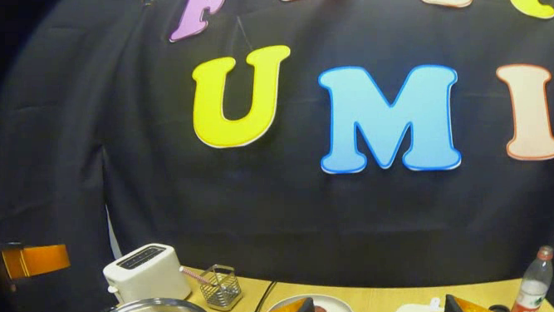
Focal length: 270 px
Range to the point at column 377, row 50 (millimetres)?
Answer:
620
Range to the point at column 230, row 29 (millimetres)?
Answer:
794
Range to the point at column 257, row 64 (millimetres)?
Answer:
746
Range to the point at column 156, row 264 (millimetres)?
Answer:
591
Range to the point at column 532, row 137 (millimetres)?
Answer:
447
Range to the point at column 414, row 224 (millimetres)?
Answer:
582
